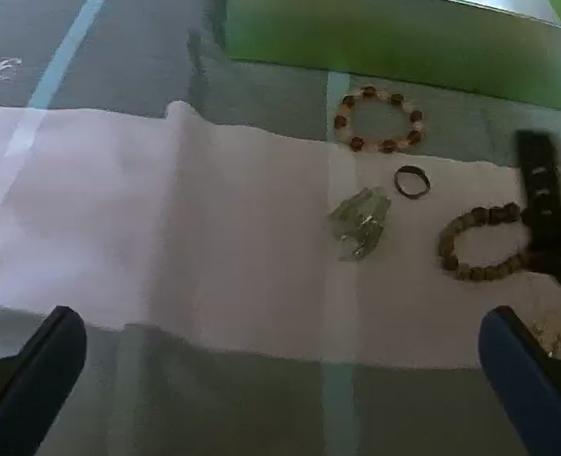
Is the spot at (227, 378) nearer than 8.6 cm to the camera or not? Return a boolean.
False

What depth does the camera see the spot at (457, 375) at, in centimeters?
Estimated at 20.9 cm.

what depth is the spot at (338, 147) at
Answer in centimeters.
27.6 cm or so.

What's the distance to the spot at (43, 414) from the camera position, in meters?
It's roughly 0.087 m from the lens.

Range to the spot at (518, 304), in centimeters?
23.2 cm.

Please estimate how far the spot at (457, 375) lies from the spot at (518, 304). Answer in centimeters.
About 5.5 cm.

